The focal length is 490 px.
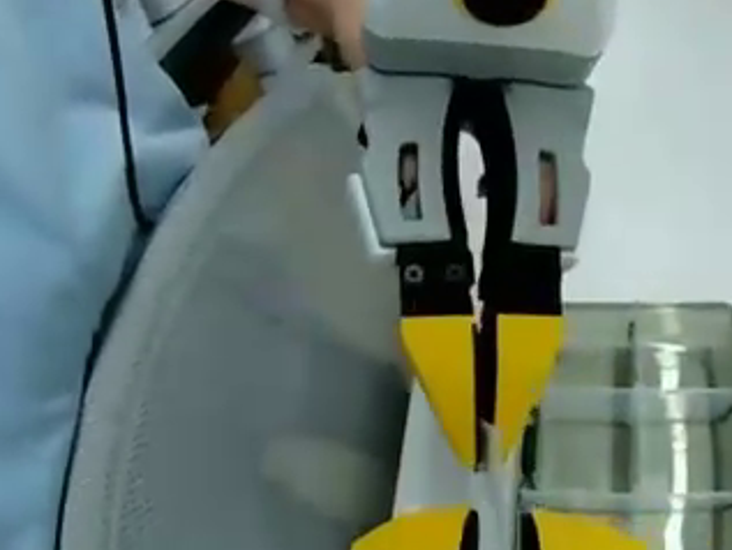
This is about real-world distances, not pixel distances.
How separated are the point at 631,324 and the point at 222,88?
1.863 meters

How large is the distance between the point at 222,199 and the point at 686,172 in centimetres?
33.6

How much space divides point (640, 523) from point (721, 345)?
111 millimetres

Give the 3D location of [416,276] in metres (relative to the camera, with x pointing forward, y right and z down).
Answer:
(0.141, 0.015, 0.000)

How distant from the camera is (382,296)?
14.06 inches

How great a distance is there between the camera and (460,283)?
0.456 ft

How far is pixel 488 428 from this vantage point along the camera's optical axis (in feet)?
0.448

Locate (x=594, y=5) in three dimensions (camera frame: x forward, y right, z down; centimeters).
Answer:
(10.9, 5.7, -7.5)

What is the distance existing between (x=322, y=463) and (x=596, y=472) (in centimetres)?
18.1

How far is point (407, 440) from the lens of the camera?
0.947ft

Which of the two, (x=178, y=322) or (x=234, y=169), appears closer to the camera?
(x=178, y=322)

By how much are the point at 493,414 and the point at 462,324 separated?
28 mm

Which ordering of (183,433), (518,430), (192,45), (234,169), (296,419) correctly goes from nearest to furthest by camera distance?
(518,430)
(183,433)
(234,169)
(296,419)
(192,45)

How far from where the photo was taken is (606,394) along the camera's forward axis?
0.246 metres

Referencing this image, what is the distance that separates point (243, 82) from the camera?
6.191 feet

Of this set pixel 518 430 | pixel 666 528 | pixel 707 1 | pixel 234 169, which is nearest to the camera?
pixel 518 430

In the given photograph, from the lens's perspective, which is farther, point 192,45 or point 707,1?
point 192,45

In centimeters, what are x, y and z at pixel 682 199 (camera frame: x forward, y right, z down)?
(30.3, 22.9, -5.9)

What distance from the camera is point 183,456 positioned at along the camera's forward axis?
0.816 ft

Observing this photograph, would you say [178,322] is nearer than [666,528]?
No

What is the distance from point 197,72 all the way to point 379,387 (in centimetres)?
171.3

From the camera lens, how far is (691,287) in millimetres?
264

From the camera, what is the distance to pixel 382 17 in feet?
0.420
